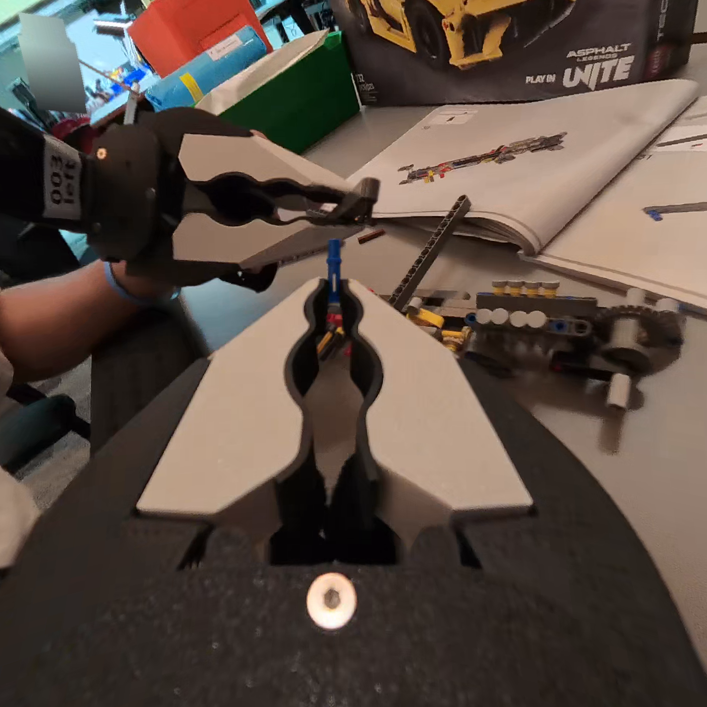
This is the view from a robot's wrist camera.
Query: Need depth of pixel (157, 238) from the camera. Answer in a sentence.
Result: The camera sees pixel (157, 238) at a depth of 20.9 centimeters.
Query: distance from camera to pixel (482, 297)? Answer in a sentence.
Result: The range from the camera to pixel (482, 297) is 21.4 centimeters.
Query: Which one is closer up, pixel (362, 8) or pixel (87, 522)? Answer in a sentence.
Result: For pixel (362, 8) versus pixel (87, 522), closer to the camera is pixel (87, 522).
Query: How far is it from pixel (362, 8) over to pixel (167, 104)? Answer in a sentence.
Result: The 3D distance between pixel (362, 8) and pixel (167, 104) comes to 83.8 centimeters.
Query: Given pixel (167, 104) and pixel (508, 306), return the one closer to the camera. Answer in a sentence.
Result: Comparing pixel (167, 104) with pixel (508, 306), the nearer to the camera is pixel (508, 306).
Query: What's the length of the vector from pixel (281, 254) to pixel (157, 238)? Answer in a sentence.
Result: distance from pixel (281, 254) to pixel (157, 238) is roughly 7.4 centimeters
